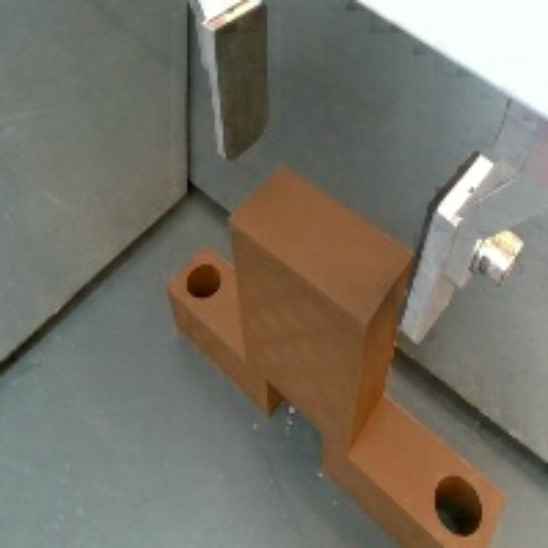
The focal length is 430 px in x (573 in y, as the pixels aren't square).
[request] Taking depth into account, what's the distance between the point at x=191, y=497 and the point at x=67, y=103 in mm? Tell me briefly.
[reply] They're about 192 mm apart.
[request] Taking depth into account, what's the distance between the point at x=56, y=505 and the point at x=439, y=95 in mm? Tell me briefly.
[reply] They're about 249 mm apart.
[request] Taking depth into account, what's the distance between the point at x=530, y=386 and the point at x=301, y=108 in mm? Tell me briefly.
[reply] They're about 175 mm apart.
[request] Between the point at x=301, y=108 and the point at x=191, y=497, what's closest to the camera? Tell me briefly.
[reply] The point at x=191, y=497 is in front.
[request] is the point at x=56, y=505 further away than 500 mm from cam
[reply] No.
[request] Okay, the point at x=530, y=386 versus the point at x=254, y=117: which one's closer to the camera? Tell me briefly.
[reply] Closer: the point at x=254, y=117
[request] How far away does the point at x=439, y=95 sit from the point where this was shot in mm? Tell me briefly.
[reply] Maybe 230 mm.
